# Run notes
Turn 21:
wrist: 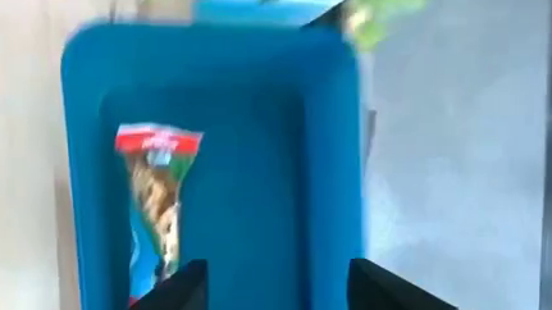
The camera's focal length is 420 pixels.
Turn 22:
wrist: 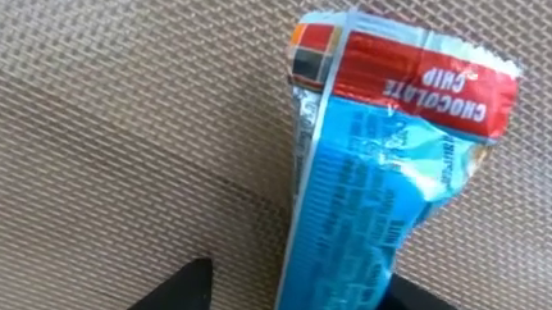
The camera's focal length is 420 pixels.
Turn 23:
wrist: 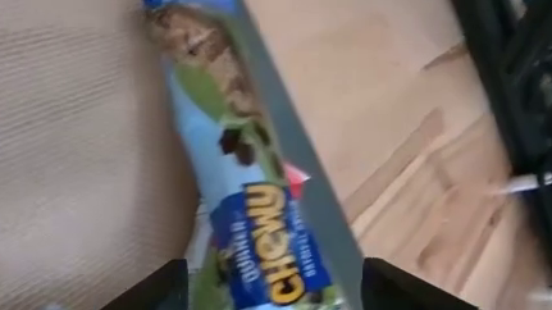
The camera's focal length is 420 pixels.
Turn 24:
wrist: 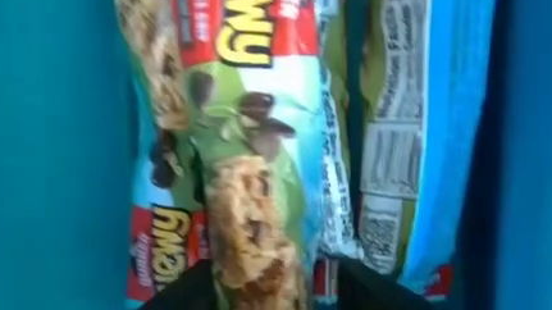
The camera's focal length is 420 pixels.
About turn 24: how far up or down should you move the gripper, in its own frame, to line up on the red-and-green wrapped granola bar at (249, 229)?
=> Move 0.015 m up.
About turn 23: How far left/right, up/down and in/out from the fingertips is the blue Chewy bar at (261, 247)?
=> Estimate: 0.004 m left, 0.005 m up and 0.006 m forward.
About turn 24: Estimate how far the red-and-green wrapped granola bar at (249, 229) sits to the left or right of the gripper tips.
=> It's 0.008 m left.
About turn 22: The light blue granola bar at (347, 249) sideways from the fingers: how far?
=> 0.008 m right, roughly.
